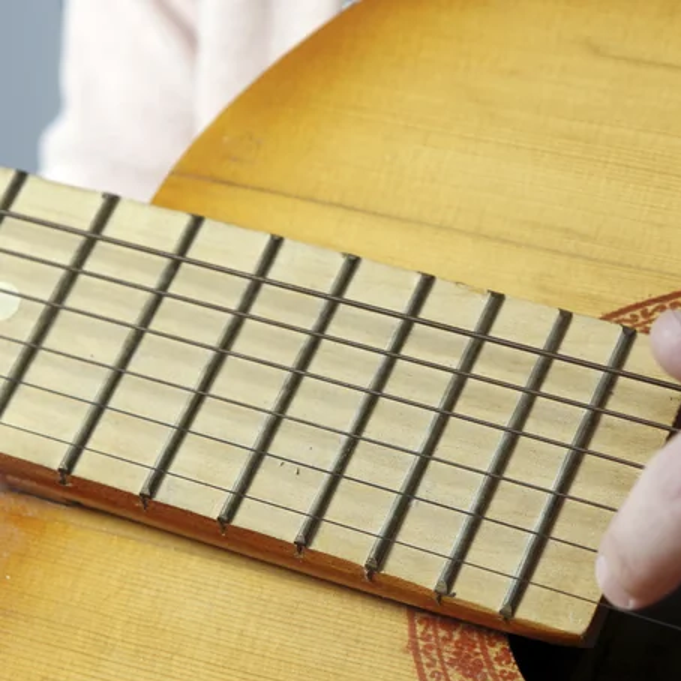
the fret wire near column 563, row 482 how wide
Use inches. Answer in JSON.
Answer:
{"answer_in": 0.1}
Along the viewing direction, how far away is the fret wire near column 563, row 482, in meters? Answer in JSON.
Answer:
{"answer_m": 0.329}
